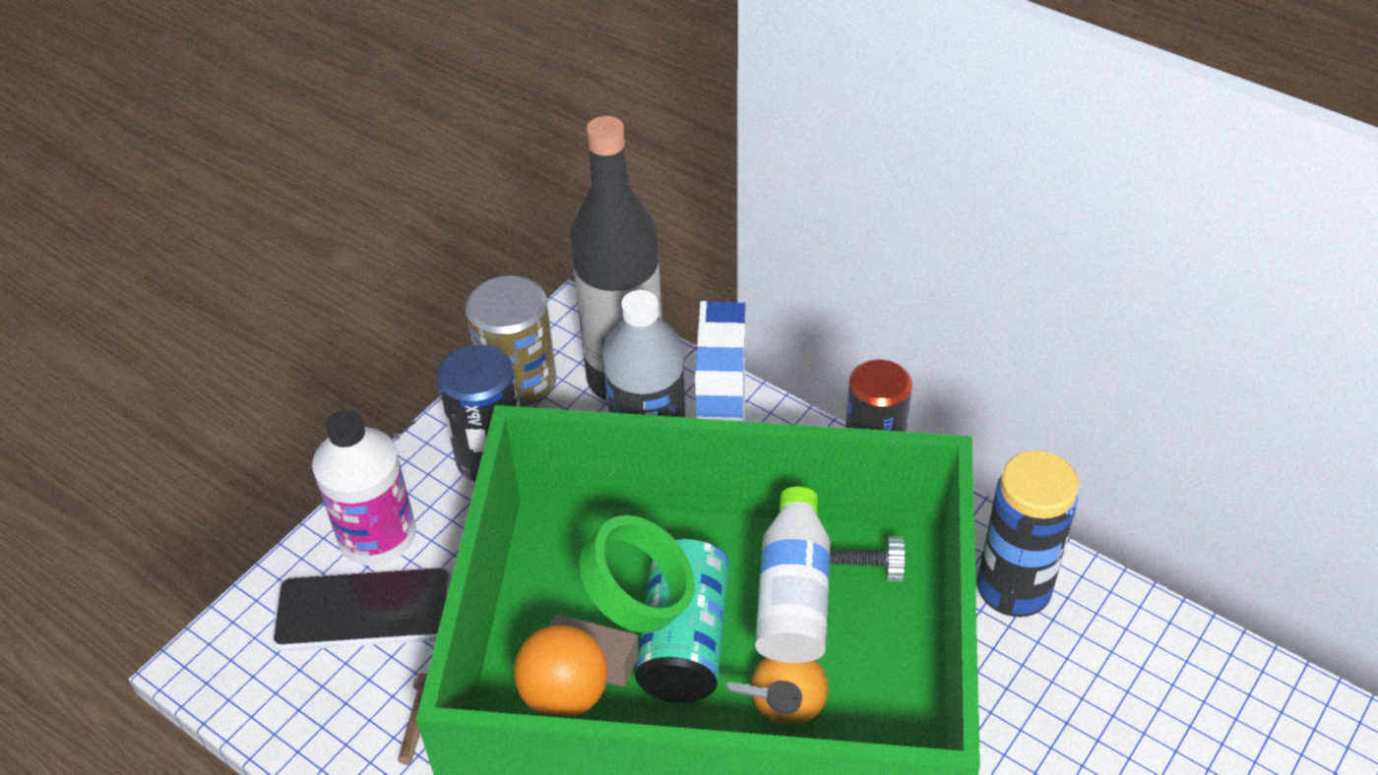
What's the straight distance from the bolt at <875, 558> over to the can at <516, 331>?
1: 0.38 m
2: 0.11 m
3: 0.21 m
1
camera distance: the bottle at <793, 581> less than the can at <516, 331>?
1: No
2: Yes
2
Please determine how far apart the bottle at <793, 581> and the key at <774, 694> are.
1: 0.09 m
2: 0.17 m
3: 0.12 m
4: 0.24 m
1
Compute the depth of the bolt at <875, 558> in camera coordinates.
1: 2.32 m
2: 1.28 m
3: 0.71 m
2
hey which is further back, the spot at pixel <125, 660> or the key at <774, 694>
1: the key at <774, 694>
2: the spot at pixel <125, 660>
2
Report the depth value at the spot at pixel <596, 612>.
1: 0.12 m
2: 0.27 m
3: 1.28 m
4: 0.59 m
3
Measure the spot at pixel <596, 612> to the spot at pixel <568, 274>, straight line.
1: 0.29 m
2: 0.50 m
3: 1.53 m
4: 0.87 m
3
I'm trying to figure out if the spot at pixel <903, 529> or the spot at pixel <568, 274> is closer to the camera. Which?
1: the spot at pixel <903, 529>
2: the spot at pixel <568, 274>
1
